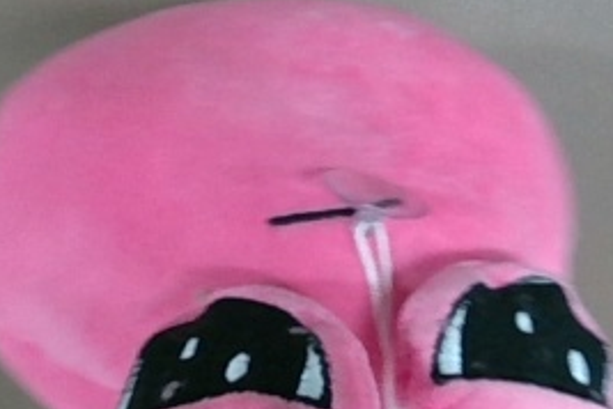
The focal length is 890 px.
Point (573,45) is 0.0 inches above the floor.
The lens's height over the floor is 15.7 inches.
